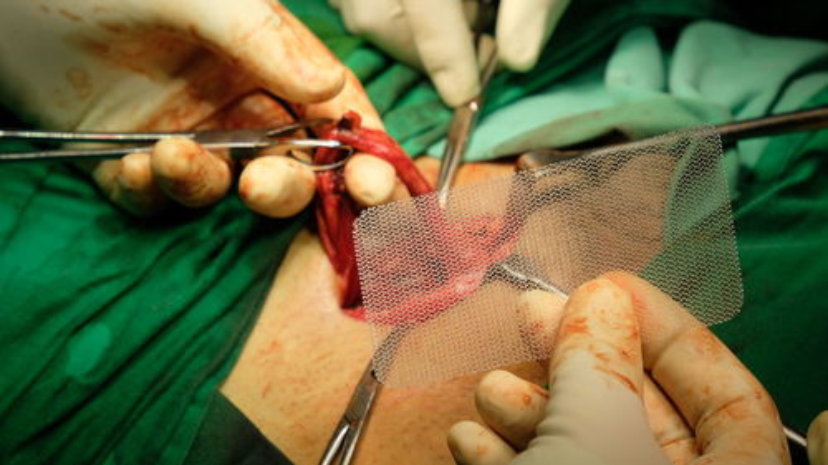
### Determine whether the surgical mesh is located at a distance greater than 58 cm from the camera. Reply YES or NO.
NO

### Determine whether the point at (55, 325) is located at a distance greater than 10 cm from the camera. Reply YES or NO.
YES

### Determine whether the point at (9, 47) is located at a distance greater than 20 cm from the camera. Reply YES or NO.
YES

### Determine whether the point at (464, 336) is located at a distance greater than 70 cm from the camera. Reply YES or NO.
NO

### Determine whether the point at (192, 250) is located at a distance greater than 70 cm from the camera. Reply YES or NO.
NO

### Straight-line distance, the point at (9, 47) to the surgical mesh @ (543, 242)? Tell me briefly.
Best guess: 19.0 cm.

